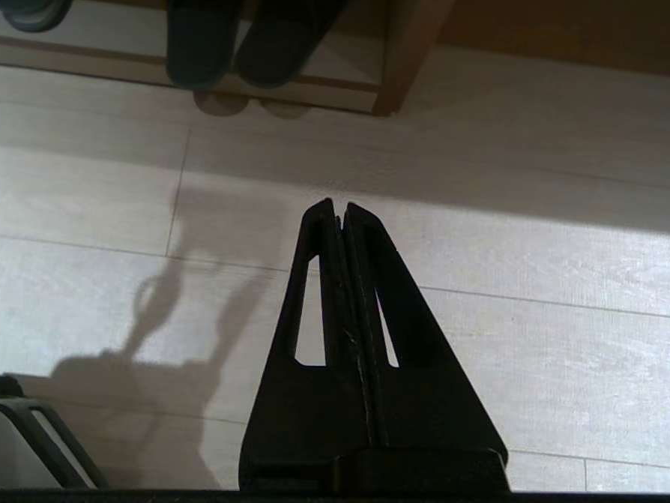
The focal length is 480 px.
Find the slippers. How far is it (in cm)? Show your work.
Pixel: (252, 34)
Edges: (259, 6), (327, 32)
Size in the image = √((327 - 259)² + (32 - 6)²) = 73 px
Actual size ≈ 9.9 cm
Distance from the camera = focal length × actual size / size in the image = 480 × 9.9 / 73 = 65.1 cm
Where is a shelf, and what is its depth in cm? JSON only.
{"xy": [300, 91], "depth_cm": 68.2}
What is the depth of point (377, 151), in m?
0.712
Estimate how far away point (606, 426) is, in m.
0.636
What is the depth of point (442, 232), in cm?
68.9
